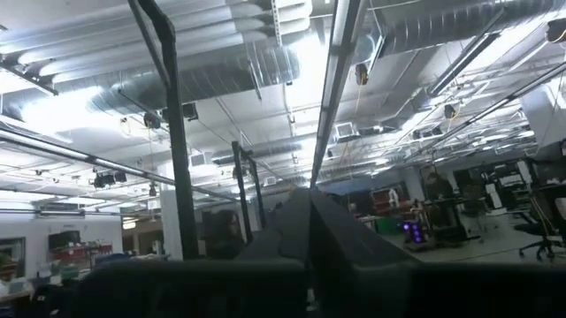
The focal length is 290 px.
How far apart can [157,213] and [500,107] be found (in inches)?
217.21

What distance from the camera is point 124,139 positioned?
3.674 meters

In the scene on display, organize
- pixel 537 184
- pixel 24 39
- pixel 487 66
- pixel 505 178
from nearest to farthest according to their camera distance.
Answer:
pixel 24 39, pixel 537 184, pixel 487 66, pixel 505 178

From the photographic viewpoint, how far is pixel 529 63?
137.68 inches

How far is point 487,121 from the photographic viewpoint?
15.348ft

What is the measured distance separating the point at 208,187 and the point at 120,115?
195.3cm

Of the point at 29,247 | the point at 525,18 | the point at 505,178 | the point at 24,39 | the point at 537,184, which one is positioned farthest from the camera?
the point at 505,178

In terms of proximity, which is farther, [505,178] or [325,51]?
[505,178]

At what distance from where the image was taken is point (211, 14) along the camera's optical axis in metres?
2.030

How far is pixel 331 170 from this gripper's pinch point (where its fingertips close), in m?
4.727

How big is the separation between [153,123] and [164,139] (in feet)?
1.406

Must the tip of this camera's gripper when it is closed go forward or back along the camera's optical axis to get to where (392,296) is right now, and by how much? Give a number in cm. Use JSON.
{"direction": "back", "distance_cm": 6.6}

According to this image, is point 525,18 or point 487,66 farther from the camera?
point 487,66

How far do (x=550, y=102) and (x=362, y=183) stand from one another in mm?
2703

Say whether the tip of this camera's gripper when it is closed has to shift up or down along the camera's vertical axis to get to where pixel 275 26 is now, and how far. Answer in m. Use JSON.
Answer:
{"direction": "up", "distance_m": 1.041}

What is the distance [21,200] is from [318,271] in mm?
5533

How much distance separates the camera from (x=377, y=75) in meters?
3.398

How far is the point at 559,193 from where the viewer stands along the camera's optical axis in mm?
2851

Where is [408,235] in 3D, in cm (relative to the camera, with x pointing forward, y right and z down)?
(435.5, 191.8, 115.8)

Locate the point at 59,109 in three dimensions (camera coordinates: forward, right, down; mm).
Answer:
(2706, -2115, -479)

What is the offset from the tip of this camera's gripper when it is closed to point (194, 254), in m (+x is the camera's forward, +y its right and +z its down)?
(0.652, -0.244, 0.235)

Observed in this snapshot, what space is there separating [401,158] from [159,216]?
13.240 ft

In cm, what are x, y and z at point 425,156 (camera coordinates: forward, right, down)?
(475.8, 238.9, -4.3)

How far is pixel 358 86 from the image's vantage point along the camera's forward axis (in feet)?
11.626

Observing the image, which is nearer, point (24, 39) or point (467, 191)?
point (24, 39)

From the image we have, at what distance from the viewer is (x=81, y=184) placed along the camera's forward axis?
4407 mm

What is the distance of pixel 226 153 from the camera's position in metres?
4.546
